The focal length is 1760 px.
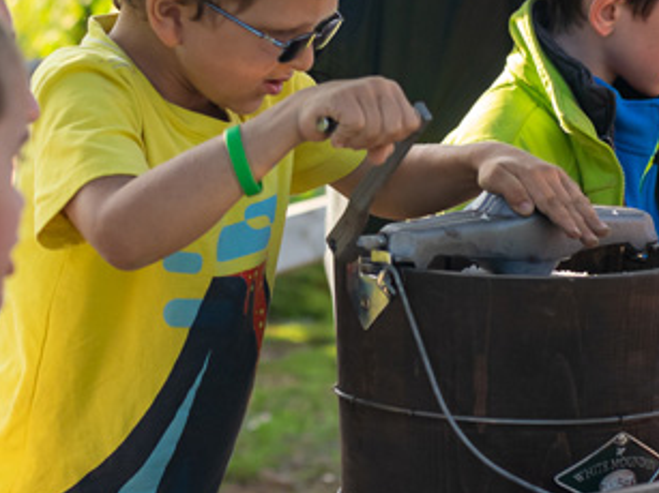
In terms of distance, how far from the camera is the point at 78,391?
2.09 m

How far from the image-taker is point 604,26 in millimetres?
2588

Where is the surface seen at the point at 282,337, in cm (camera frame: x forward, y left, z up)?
(663, 18, -34)

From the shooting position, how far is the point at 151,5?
2.09 meters

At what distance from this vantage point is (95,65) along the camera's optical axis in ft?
6.80

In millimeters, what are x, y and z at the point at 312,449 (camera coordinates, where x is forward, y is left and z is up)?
(5447, 53, -625)

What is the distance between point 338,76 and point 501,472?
134 centimetres

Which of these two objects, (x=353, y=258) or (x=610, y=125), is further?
(x=610, y=125)

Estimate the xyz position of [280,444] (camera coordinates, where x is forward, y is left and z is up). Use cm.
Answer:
(544, 15, -61)

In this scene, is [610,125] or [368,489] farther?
[610,125]

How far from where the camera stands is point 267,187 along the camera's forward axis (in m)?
2.19

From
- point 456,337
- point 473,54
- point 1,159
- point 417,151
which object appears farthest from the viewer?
point 473,54

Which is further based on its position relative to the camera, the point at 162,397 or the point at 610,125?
the point at 610,125

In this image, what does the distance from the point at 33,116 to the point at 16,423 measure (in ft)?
2.02

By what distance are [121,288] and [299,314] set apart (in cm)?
496

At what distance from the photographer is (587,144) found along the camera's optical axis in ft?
8.02

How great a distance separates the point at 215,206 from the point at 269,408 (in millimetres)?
3975

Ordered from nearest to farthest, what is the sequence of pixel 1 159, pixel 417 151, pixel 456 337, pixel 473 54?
1. pixel 1 159
2. pixel 456 337
3. pixel 417 151
4. pixel 473 54

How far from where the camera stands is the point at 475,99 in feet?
10.1

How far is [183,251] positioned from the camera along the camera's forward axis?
2085mm

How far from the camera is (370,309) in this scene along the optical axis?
1.86 metres

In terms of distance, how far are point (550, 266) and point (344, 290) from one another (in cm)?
24

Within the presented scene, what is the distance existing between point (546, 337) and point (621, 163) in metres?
0.75
